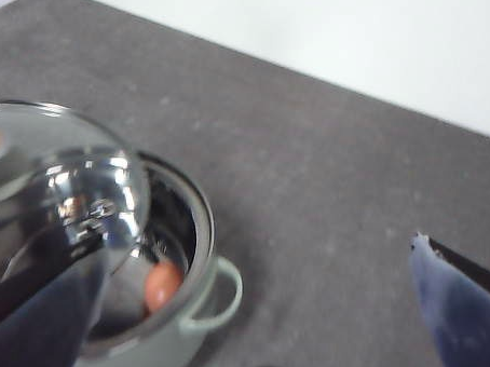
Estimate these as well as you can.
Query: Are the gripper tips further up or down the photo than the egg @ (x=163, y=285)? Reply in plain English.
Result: In the photo, the gripper tips appear further up.
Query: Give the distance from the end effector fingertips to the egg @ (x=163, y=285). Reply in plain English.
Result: That's about 14.0 in.
